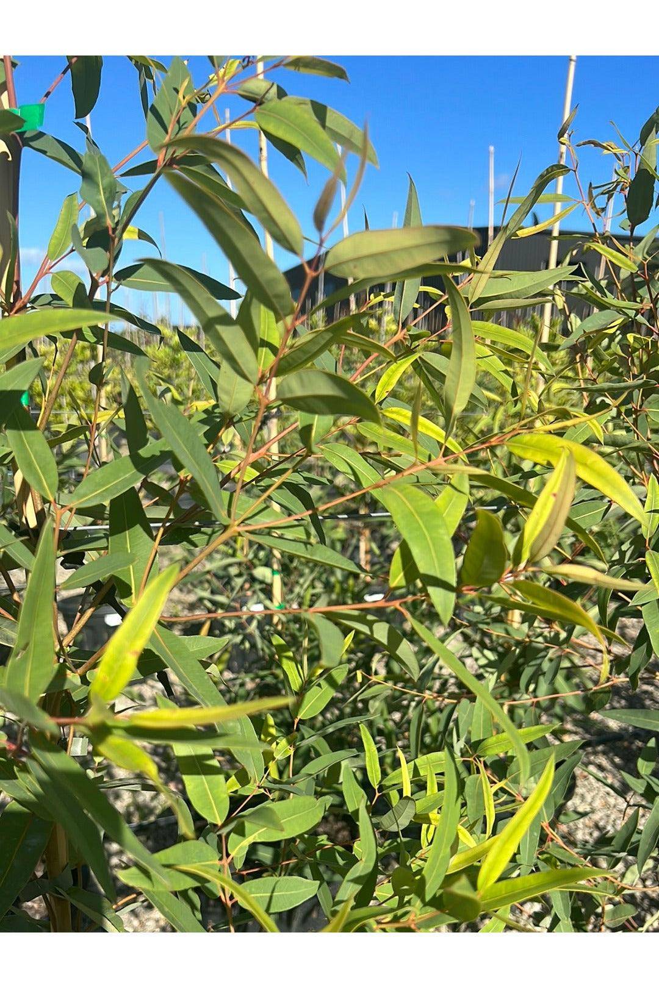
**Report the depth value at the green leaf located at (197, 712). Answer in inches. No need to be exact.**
24 inches

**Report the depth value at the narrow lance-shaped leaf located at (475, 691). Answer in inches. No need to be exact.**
26 inches

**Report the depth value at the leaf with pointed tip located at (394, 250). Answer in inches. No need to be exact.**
25 inches

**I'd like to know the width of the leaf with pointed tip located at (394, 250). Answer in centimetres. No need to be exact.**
3 centimetres

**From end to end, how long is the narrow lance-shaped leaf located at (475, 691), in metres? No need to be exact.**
0.13 metres

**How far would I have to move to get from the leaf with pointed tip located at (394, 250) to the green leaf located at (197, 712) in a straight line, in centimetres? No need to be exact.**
31 centimetres

